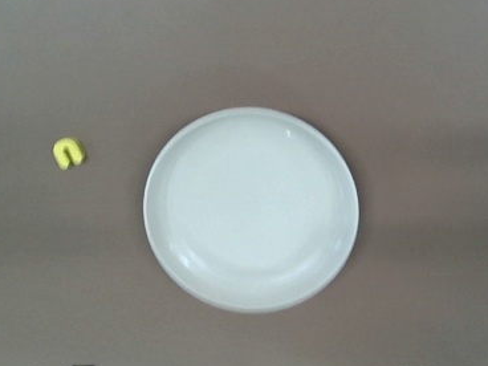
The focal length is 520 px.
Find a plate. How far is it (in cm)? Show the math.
Position in the image: (251, 204)
Endpoints: (143, 209), (357, 209)
Size in pixels = 357 − 143 = 214 px
Real size ≈ 19.9 cm
Depth = focal length × real size ÷ size in pixels = 520 × 19.9 ÷ 214 = 48.4 cm
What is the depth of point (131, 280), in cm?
52.6
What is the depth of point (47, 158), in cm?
48.8
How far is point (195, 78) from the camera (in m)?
0.461
